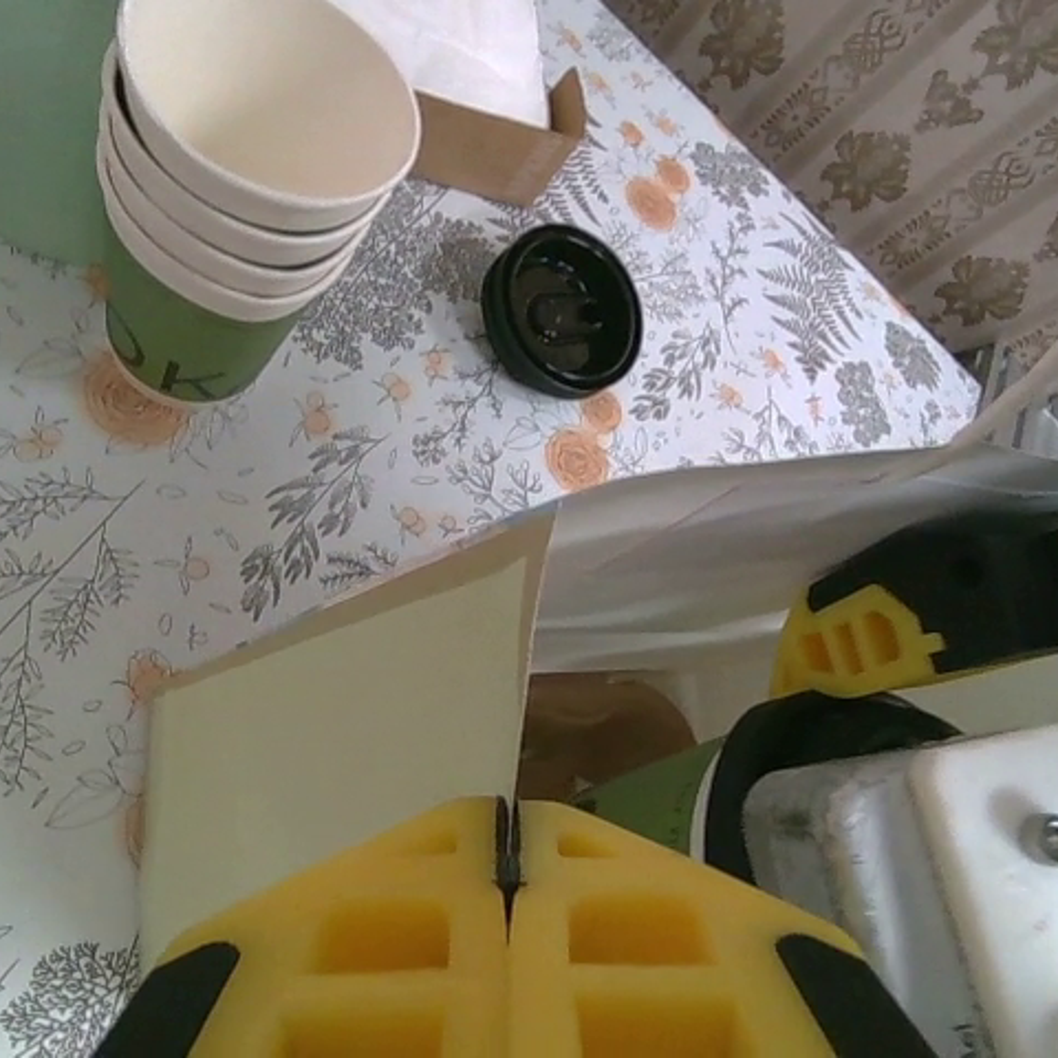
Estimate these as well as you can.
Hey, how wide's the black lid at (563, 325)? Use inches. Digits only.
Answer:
3.5
